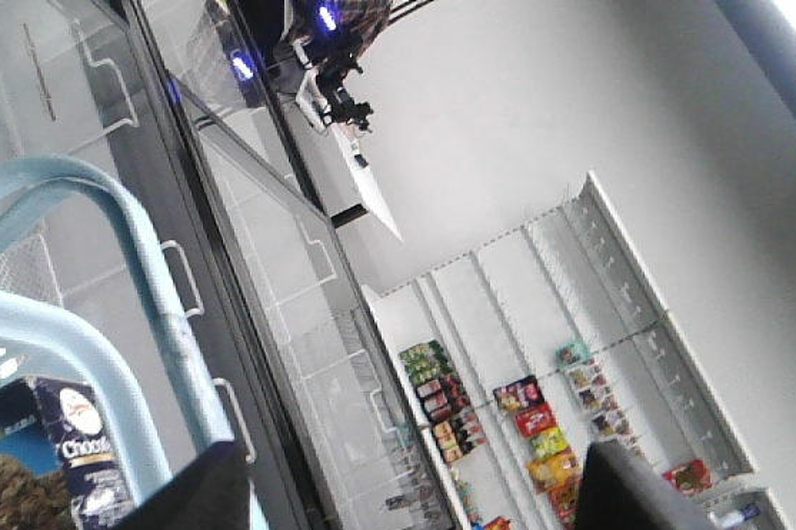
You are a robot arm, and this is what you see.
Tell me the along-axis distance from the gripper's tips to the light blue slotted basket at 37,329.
20.0cm forward.
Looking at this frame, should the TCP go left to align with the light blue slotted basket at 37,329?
yes
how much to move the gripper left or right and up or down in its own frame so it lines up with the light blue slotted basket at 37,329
17.2cm left, then 5.4cm down.
